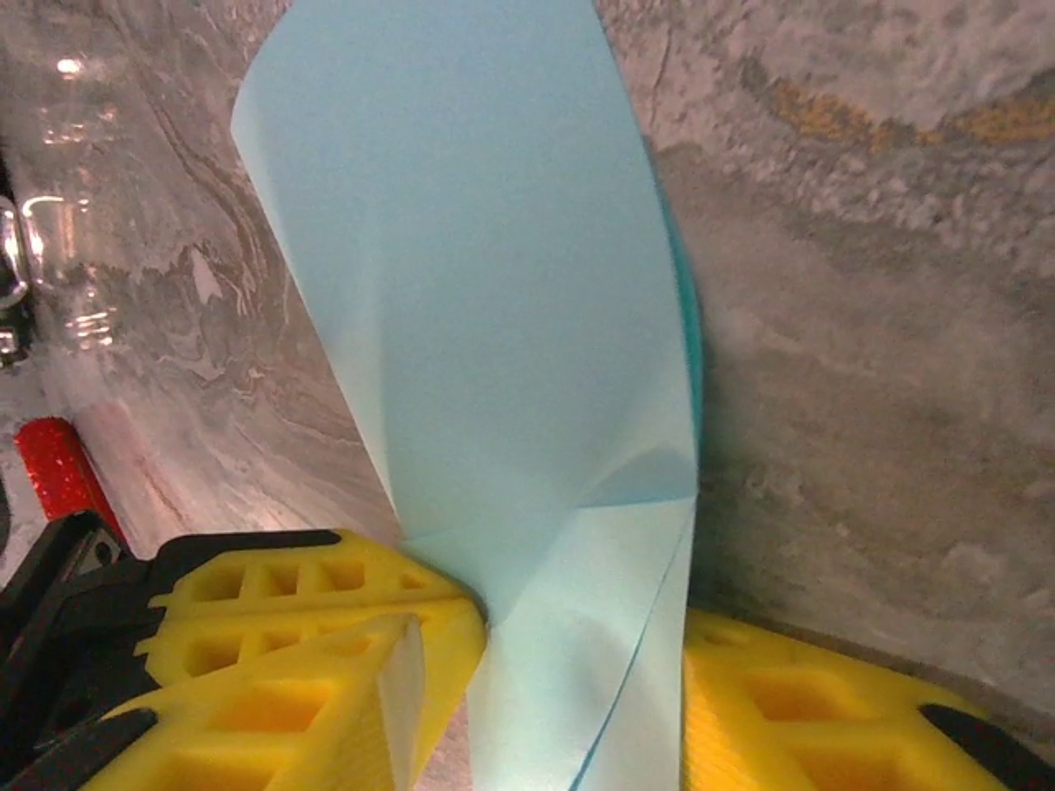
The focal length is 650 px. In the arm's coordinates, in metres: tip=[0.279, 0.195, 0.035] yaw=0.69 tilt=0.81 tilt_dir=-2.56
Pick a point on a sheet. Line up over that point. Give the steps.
Sheet: pixel (495, 330)
Spot straight below the gripper: (625, 577)
Gap right in the image ≈ -0.028 m
Gap up in the image ≈ 0.038 m
Image right, in the arm's axes = (cos(yaw), sin(yaw)) = (cos(0.69), sin(0.69)) = (0.771, 0.637)
Image up, in the arm's axes = (-sin(yaw), cos(yaw)) = (-0.637, 0.771)
Move = gap right × image right + gap up × image up = -0.028 × (0.771, 0.637) + 0.038 × (-0.637, 0.771) = (-0.046, 0.011) m
New position = tip + move = (0.279, 0.195) + (-0.046, 0.011) = (0.233, 0.206) m
Length of the move = √((-0.046)² + 0.011²) = 0.047 m
Already lined up (within 0.02 m)? 0.047 ≥ 0.02, so no
